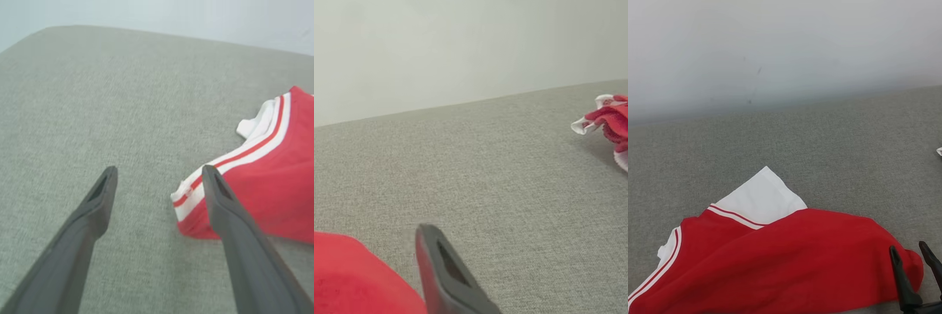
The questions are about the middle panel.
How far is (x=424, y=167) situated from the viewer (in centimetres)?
31.7

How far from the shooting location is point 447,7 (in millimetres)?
584

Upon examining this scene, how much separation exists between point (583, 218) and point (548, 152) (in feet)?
0.28

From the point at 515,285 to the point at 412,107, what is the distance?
46.1 centimetres

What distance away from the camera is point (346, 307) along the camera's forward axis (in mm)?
149

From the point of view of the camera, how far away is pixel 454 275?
0.307 ft

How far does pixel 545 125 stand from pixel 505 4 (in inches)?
11.11

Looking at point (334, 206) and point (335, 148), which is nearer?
point (334, 206)

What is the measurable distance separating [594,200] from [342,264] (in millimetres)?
178

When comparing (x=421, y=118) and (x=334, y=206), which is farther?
(x=421, y=118)

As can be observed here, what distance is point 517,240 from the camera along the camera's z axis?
0.24 m

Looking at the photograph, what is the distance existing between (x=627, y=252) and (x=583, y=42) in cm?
47.4

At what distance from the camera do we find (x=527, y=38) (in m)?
0.63

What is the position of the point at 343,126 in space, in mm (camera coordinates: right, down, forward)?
(-145, -39, 428)

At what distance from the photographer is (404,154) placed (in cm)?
34.0

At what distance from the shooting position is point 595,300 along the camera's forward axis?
0.20m

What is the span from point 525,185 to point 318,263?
16.8 cm

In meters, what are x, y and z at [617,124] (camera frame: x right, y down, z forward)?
(0.096, -0.020, 0.300)

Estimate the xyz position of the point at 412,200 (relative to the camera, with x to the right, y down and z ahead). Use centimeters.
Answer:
(-4.1, 3.0, 27.3)

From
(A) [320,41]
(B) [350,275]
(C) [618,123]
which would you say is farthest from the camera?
(A) [320,41]

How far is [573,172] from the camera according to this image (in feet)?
1.01

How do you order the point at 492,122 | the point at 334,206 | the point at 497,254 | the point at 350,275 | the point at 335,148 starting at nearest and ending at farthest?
the point at 350,275
the point at 497,254
the point at 334,206
the point at 335,148
the point at 492,122

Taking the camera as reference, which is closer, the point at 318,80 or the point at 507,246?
the point at 507,246
